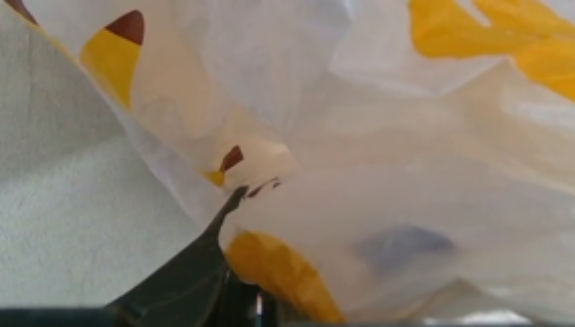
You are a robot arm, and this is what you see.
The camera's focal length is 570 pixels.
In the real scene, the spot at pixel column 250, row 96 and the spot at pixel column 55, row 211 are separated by 7.8 cm, point to point.
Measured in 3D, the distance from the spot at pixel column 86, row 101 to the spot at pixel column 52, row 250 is 5.1 cm.
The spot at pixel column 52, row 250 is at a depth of 18.4 cm.
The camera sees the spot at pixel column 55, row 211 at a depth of 17.9 cm.
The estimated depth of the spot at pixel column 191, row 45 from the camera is 15.0 cm.
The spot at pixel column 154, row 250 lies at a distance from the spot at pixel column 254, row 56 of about 9.1 cm.
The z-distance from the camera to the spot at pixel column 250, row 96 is 14.6 cm.
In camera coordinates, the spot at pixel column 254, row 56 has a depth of 14.5 cm.
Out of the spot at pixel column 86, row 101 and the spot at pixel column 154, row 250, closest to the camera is the spot at pixel column 86, row 101.
